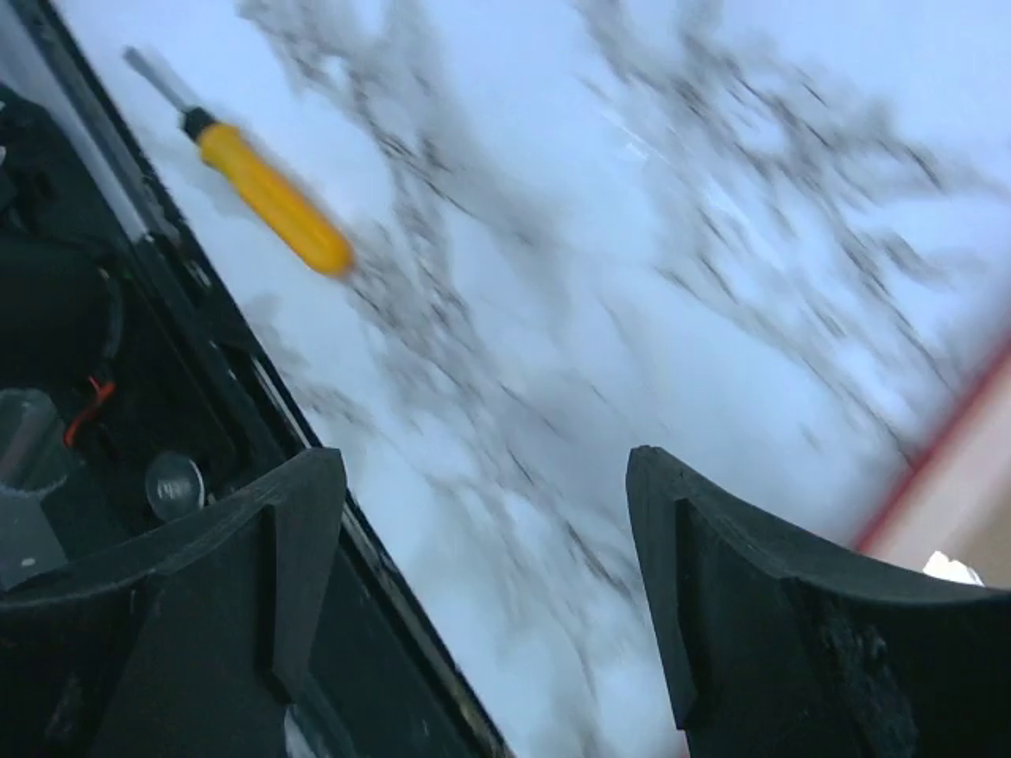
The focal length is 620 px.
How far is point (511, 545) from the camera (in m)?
0.224
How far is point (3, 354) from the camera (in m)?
0.217
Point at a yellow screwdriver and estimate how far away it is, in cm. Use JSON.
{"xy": [261, 185], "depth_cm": 23.0}
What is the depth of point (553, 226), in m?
0.215
